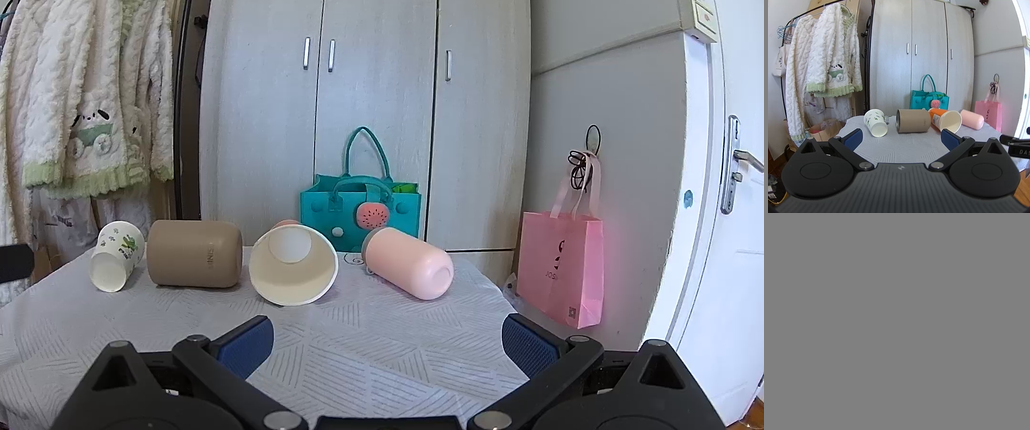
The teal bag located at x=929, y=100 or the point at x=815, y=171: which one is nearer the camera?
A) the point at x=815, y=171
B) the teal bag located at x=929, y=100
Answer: A
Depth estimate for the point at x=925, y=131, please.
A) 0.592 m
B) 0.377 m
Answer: B
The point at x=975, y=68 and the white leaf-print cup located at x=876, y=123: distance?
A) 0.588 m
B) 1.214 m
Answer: B
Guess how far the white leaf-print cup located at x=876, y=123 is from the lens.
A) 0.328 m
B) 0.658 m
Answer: A
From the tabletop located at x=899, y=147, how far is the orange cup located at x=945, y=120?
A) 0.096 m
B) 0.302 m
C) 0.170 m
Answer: C
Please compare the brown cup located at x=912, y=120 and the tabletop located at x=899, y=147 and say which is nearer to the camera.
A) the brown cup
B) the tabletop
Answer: B
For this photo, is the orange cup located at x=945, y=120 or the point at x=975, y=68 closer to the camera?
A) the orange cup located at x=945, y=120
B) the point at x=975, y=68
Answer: A
